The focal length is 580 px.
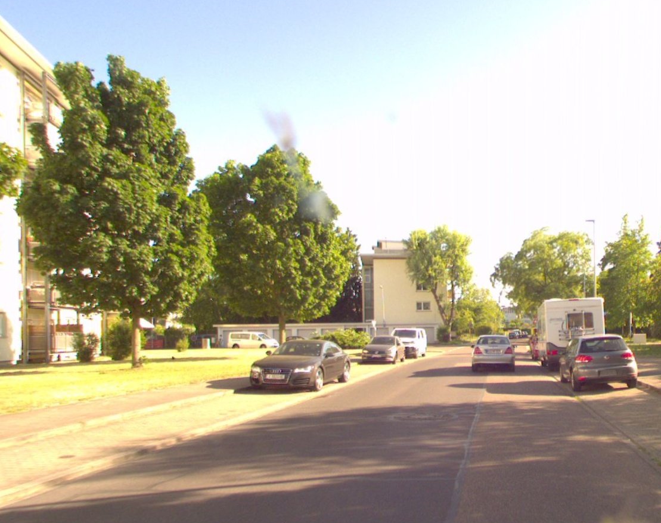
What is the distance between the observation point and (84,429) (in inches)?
431

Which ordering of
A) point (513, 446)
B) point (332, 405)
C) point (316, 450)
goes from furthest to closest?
1. point (332, 405)
2. point (316, 450)
3. point (513, 446)

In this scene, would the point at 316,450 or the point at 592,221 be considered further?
the point at 592,221

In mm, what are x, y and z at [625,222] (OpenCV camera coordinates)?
(37388, -5300, 67857)

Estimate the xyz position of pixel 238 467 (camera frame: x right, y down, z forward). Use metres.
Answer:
(-1.02, 2.41, 7.11)

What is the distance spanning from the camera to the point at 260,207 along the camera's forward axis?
1253 inches

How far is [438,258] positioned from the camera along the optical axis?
7263 centimetres

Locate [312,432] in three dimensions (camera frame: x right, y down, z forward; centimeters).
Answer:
(-23, 271, 944)

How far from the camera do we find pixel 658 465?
5908mm

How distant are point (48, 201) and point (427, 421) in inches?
691

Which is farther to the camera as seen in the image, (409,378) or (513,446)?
(409,378)

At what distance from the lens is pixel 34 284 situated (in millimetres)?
40495

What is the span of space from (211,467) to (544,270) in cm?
6629

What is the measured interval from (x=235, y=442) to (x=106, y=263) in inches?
574

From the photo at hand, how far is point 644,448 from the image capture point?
681 cm

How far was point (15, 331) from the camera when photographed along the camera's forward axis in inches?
1541

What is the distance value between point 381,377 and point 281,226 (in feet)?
47.6

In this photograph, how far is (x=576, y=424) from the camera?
888cm

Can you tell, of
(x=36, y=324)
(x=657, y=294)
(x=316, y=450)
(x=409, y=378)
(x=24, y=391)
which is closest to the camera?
(x=316, y=450)

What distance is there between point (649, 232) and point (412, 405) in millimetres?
62771

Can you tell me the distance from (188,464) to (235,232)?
25532 mm

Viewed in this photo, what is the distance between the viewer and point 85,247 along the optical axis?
872 inches

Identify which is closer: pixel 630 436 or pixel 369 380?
pixel 630 436
